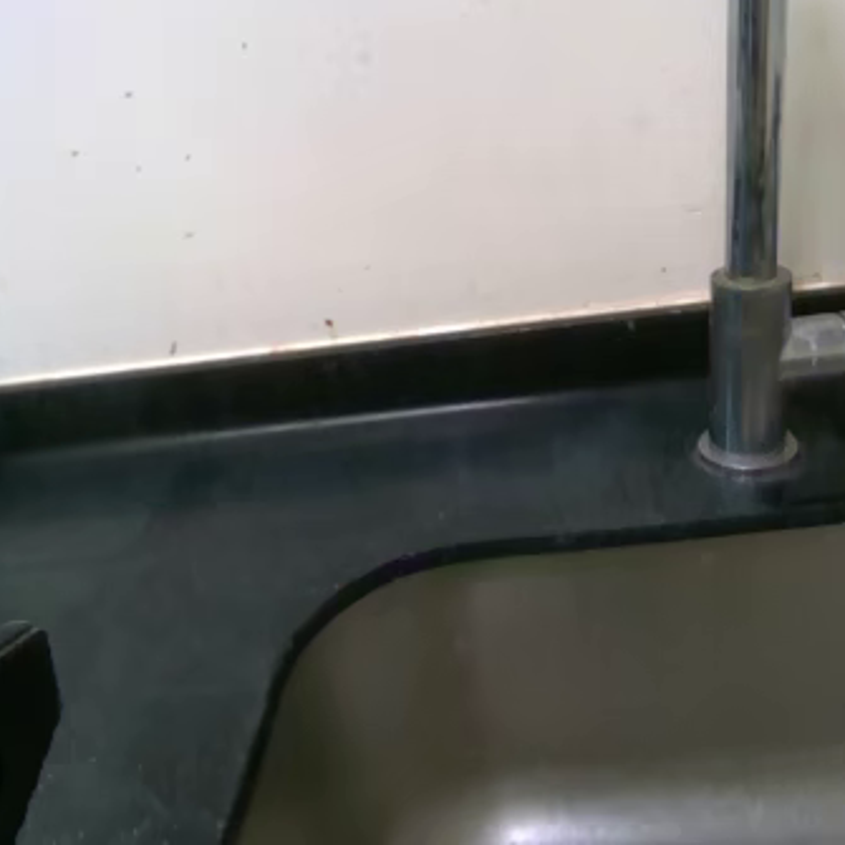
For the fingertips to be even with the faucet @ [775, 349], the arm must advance 29 cm.
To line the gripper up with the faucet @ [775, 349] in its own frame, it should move 15 cm to the right and 9 cm down.
